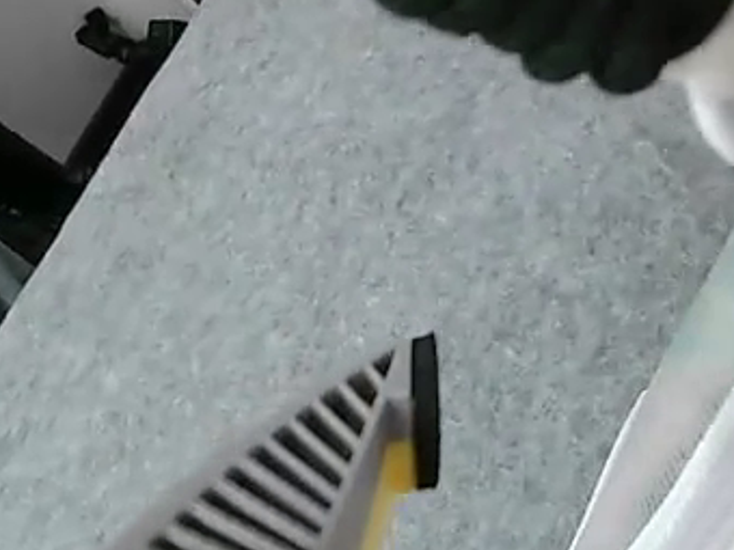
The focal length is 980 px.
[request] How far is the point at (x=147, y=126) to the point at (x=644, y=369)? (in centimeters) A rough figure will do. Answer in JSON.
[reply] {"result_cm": 36}
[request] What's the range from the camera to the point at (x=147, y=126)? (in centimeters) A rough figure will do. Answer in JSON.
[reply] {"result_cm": 60}
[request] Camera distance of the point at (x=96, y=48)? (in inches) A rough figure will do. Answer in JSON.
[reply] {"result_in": 67}
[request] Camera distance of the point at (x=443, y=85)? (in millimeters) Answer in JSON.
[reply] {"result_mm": 468}
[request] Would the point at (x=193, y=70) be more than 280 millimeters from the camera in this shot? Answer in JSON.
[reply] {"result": true}
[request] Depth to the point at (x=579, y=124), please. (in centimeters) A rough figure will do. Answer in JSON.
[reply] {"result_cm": 41}
